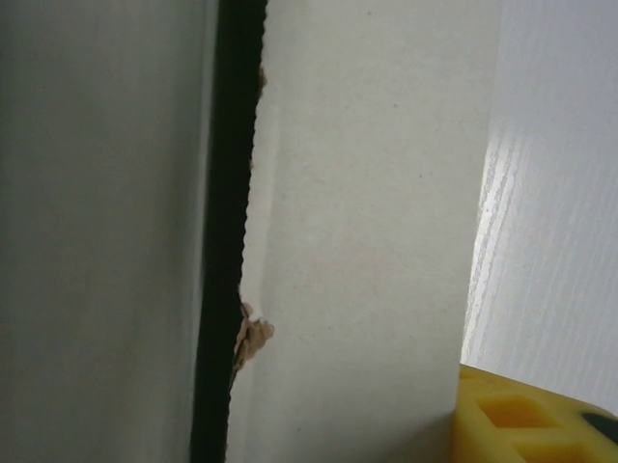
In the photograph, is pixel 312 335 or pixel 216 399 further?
pixel 216 399

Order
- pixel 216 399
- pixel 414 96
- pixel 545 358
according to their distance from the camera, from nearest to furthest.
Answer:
pixel 414 96 → pixel 216 399 → pixel 545 358

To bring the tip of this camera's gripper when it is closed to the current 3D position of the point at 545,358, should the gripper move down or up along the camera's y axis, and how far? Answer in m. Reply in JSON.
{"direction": "down", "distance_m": 0.022}

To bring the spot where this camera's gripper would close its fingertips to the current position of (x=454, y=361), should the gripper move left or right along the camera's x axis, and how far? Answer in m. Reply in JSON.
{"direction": "right", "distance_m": 0.023}

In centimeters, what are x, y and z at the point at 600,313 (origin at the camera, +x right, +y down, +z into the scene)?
(13.2, 3.7, 16.8)

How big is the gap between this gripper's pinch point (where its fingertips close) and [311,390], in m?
0.033

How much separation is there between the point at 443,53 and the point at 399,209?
0.026 metres

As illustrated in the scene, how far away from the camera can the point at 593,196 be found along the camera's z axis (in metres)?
0.167

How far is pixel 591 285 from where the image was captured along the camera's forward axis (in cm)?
16.8

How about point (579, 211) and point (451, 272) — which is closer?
point (451, 272)

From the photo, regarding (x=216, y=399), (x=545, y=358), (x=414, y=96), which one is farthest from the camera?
(x=545, y=358)

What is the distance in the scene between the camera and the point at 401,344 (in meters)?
0.063

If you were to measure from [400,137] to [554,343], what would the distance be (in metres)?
0.158

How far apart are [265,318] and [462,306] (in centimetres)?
3.4

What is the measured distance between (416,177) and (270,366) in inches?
1.52

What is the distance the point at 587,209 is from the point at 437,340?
0.489ft

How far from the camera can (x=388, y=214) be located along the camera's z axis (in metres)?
0.061

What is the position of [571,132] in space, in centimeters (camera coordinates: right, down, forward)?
(11.8, -4.4, 16.6)

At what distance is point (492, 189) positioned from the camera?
16.4 cm

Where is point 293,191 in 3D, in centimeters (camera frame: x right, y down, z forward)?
(-0.2, -0.6, 5.9)

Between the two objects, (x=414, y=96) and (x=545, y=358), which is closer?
(x=414, y=96)

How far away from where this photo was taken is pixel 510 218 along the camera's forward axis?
16.5cm

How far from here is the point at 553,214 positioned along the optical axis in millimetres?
166

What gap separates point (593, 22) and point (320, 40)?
0.177 m

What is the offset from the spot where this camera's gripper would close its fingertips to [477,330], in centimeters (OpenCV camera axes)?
(7.3, 0.9, 7.2)

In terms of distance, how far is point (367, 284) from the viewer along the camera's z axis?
0.202 feet

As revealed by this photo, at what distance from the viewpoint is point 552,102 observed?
16.6 cm
